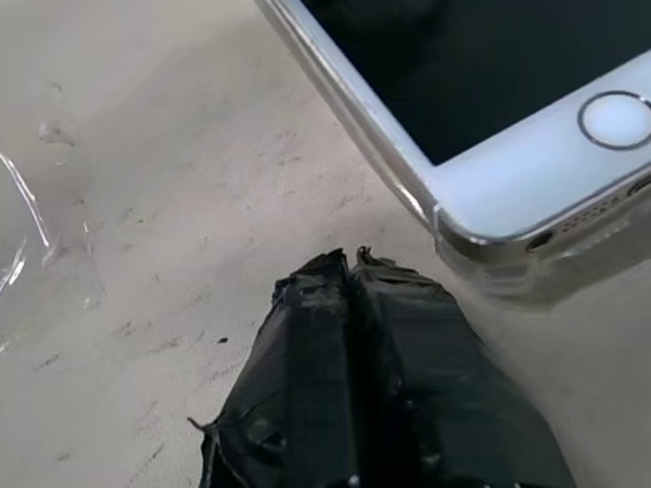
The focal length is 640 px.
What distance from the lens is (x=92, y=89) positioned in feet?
0.42

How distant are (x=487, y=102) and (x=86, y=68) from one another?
83 millimetres

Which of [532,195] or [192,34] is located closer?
[532,195]

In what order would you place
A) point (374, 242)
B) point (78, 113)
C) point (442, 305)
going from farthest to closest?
point (78, 113), point (374, 242), point (442, 305)

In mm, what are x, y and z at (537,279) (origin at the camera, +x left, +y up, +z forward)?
(-30, -5, 94)

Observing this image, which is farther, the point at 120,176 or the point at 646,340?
the point at 120,176

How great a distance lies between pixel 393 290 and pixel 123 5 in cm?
9.3

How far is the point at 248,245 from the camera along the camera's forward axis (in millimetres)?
106

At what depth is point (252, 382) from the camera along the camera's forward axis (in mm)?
68

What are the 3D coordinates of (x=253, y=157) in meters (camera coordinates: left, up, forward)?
(0.013, 0.015, 0.113)

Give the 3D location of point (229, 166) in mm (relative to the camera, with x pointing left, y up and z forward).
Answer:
(17, 14, 113)

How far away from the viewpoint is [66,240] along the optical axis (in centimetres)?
11.4

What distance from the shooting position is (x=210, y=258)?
0.11m

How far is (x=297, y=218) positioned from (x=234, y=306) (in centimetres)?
1.8

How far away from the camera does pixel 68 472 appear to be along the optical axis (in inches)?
3.74

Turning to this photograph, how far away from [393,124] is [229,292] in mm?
37

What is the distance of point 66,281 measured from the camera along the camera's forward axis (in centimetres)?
11.0

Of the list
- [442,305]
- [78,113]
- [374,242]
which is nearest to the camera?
[442,305]

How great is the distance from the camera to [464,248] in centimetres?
8.9

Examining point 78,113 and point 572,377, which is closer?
point 572,377

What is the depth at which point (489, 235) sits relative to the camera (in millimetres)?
85

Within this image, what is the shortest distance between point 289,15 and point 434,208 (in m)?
0.05

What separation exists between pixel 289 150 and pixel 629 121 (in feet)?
0.17
